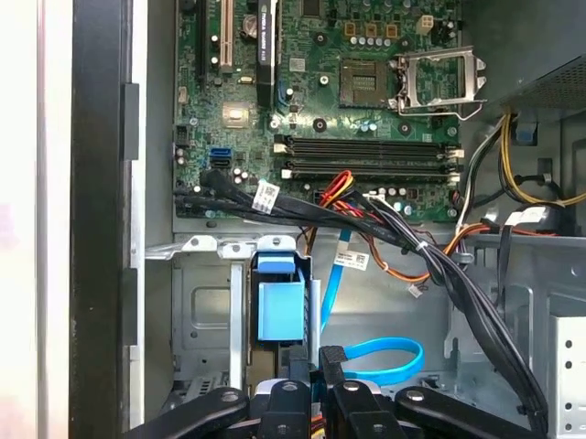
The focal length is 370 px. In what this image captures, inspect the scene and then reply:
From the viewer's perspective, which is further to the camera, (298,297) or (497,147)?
(497,147)

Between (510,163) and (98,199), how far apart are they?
1.123 ft

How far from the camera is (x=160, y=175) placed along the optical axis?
0.833 feet

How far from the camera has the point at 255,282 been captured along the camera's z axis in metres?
0.17

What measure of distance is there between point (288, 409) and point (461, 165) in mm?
264

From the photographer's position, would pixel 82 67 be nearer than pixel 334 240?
Yes

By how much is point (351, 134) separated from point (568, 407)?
23.0 centimetres

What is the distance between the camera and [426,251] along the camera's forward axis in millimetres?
246

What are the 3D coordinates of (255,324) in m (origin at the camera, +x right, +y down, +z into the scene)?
(-0.016, 0.047, 0.168)

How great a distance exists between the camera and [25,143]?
303 mm

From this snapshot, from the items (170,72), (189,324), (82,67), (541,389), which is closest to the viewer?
(82,67)

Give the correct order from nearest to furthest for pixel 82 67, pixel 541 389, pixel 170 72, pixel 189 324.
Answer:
pixel 82 67 < pixel 541 389 < pixel 170 72 < pixel 189 324

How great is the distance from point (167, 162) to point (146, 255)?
0.426 ft

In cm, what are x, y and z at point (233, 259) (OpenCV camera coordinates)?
(-2.5, 1.6, 16.3)

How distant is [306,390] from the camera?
0.373ft

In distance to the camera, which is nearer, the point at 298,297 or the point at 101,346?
the point at 101,346

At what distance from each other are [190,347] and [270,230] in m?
0.12

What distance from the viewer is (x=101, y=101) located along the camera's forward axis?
0.465 ft

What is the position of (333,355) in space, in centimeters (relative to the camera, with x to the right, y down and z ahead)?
(1.7, 5.3, 14.5)

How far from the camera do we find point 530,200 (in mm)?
289

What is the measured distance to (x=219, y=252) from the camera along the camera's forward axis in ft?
0.54

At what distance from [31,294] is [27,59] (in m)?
0.20

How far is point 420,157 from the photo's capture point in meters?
0.31
